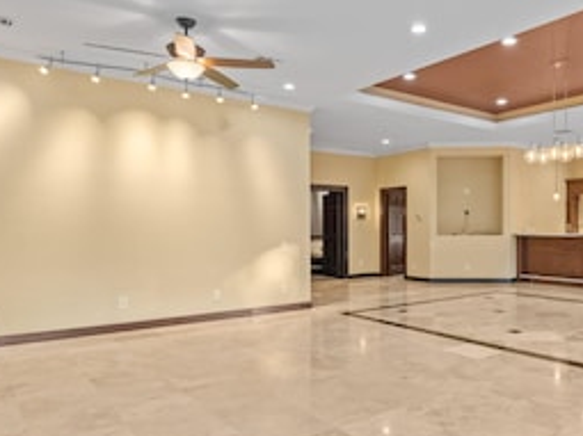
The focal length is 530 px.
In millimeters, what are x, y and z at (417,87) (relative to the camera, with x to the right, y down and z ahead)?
(1888, -1869, 7347)

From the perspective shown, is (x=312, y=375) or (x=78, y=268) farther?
(x=78, y=268)

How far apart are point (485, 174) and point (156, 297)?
293 inches

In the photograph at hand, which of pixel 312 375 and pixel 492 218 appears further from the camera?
pixel 492 218

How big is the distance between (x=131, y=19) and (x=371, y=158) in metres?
7.98

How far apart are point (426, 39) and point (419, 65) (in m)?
0.76

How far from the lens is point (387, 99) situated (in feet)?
24.9

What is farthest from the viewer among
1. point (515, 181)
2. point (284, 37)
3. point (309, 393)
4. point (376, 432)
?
point (515, 181)

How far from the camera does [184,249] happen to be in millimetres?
7121

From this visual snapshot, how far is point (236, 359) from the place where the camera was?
519cm

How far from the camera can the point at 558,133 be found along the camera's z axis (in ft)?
29.4

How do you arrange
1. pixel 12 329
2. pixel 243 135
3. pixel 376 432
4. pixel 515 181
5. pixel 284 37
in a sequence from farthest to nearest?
pixel 515 181
pixel 243 135
pixel 12 329
pixel 284 37
pixel 376 432

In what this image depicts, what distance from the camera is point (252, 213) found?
7.61m

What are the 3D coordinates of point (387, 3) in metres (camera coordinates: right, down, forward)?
(0.85, -1.77, 4.29)

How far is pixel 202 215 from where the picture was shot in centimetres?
725

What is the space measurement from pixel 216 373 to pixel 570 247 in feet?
25.4

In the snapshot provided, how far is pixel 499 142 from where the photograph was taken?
10.1 m

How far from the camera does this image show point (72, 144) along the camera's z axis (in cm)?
653

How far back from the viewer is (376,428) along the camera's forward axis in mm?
3182

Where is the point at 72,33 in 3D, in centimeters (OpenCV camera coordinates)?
(-191, -172, 553)

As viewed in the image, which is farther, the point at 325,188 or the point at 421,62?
the point at 325,188

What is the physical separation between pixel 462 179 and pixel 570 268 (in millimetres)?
3067

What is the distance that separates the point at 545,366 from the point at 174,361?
3367mm
